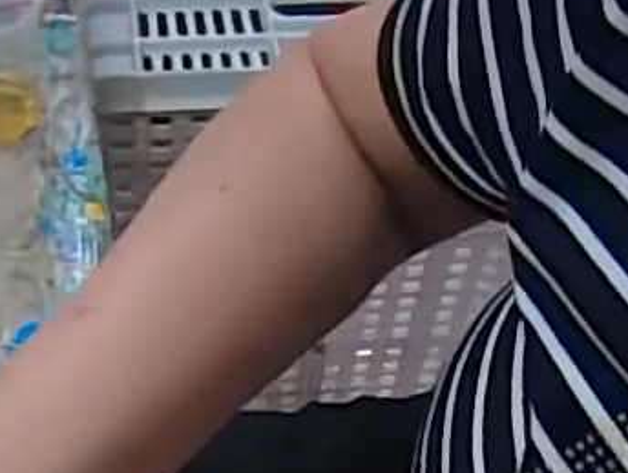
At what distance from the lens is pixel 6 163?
0.524 meters

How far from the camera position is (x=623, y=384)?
0.756ft

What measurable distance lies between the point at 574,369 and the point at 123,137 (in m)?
0.503

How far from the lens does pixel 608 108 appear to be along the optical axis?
0.782 feet

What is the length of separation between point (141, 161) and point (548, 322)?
1.655 feet

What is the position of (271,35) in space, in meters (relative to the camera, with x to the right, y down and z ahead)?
(-0.030, -0.139, 0.725)

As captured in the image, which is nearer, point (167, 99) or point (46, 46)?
point (46, 46)

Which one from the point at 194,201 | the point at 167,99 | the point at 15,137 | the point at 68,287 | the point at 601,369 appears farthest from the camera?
the point at 167,99

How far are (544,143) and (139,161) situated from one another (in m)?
0.497

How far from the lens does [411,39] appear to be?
311 millimetres

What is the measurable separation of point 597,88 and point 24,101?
0.379 metres

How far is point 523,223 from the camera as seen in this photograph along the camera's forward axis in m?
0.254

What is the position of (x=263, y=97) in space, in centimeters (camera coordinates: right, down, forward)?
(-1.7, -4.7, 35.2)

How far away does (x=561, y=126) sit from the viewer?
0.246m

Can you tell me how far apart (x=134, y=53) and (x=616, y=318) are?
530 mm

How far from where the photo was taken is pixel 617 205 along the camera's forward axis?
0.778 ft

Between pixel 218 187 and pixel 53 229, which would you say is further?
pixel 53 229

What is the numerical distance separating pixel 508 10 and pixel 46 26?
36.5 centimetres

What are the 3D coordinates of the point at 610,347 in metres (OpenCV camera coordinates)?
(0.063, 0.024, 0.233)

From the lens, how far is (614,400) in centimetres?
23.1

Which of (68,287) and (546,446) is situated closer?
(546,446)

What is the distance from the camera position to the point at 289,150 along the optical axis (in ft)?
1.102

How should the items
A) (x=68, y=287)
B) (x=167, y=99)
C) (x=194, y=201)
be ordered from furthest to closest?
(x=167, y=99) → (x=68, y=287) → (x=194, y=201)
